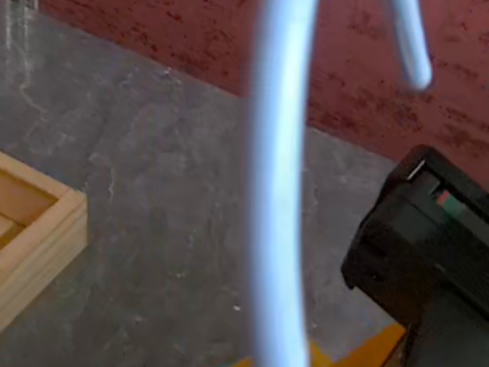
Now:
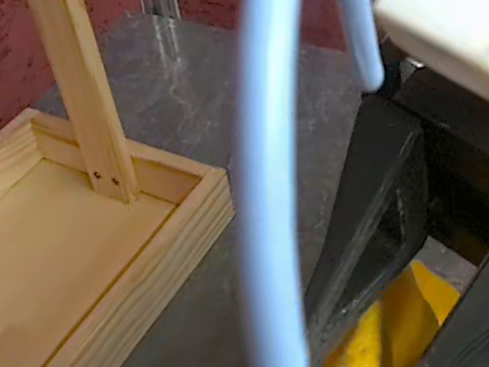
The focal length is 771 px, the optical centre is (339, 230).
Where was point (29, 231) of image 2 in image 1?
out of view
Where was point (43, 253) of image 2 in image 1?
out of view
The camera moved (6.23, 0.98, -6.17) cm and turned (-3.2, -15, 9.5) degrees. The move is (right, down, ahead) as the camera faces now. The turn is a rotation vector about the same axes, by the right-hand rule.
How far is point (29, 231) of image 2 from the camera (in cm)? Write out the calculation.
Match in image 1: out of view, so can't triangulate
Depth by eye ≈ 72.1 cm
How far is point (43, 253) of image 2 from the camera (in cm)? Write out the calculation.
Match in image 1: out of view, so can't triangulate
Depth by eye ≈ 70.2 cm
